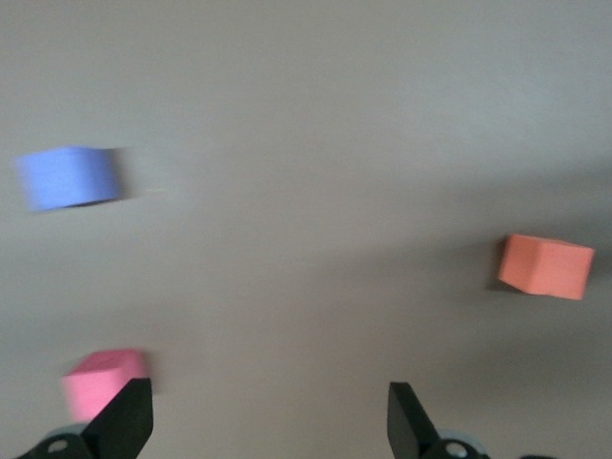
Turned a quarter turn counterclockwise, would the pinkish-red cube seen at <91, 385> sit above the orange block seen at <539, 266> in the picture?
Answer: No.
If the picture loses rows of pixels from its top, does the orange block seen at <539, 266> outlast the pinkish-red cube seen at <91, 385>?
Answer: No.
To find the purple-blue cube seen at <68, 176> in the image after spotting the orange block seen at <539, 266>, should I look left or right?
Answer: Left.
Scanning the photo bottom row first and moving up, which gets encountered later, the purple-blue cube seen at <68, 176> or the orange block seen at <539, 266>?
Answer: The purple-blue cube.
